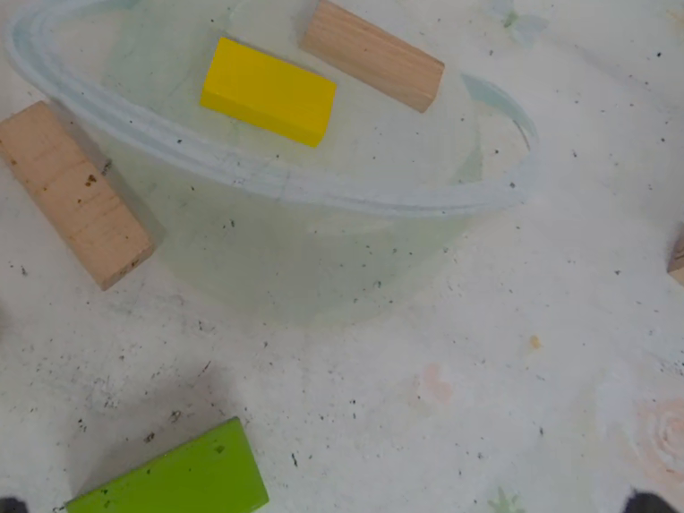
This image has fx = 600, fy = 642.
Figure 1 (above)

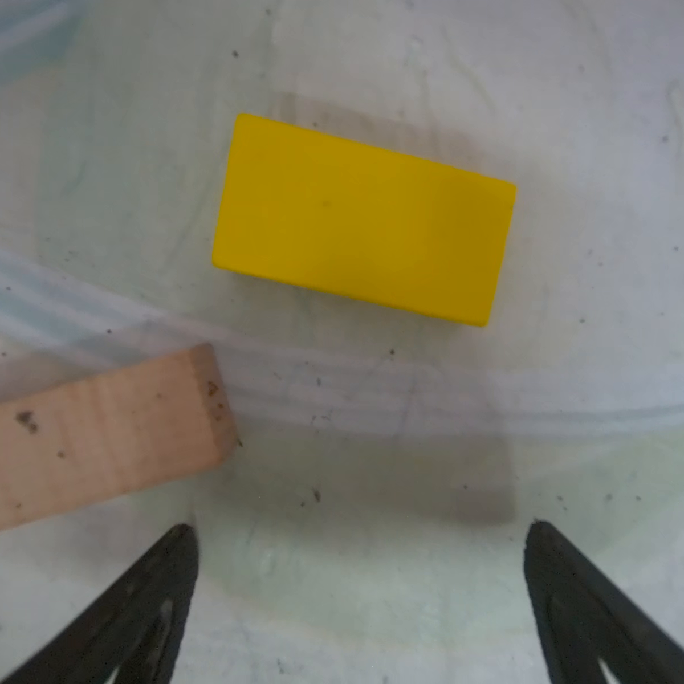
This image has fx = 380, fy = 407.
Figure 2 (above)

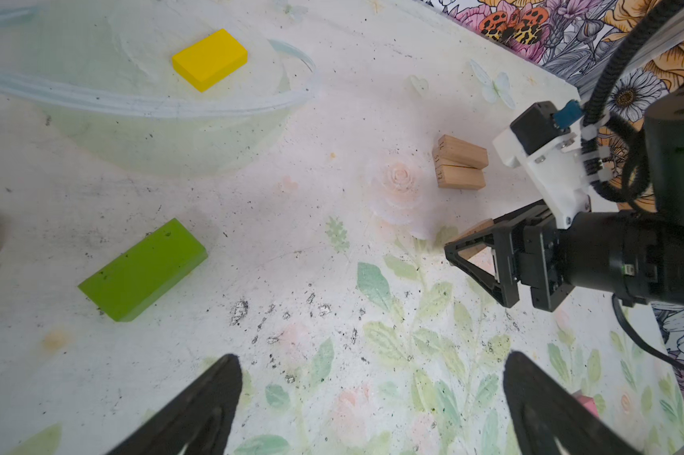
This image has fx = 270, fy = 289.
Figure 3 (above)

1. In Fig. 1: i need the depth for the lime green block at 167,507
That's 20.0 cm.
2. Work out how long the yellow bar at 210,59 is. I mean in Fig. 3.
6.3 cm, roughly.
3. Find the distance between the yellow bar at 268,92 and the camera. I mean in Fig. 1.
The yellow bar at 268,92 sits about 28.7 cm away.
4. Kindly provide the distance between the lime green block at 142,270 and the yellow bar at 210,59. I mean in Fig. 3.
About 18.6 cm apart.
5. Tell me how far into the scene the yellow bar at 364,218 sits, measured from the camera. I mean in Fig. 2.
8.1 cm.
